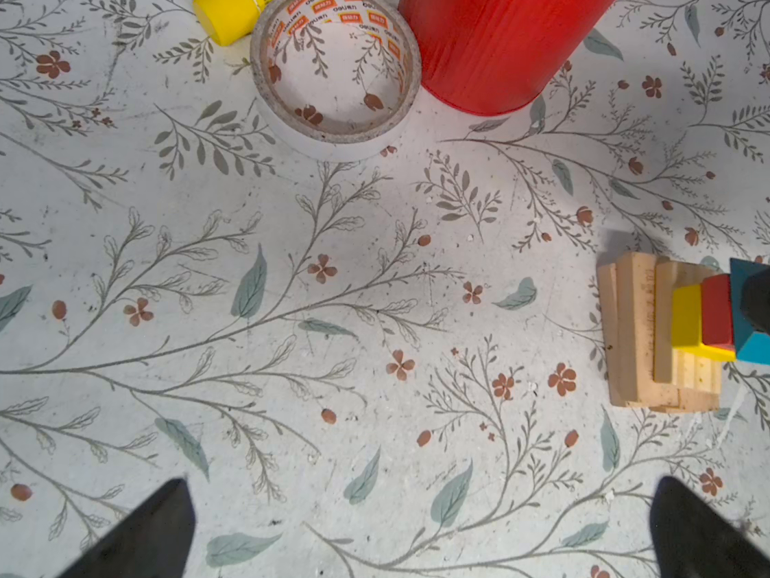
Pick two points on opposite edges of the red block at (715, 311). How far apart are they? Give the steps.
True size ≈ 3.0 cm
Opposite edges: (713, 276), (718, 347)
Size in the image = √((718 − 713)² + (347 − 276)²) = 71 px
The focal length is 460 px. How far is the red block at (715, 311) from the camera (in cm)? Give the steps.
Depth = focal length × true size ÷ size in the image = 460 × 3.0 ÷ 71 = 19.4 cm
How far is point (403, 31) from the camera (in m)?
0.260
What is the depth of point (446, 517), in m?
0.232
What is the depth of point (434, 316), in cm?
25.3
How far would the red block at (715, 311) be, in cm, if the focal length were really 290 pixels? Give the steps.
Depth = focal length × true size ÷ size in the image = 290 × 3.0 ÷ 71 = 12.3 cm
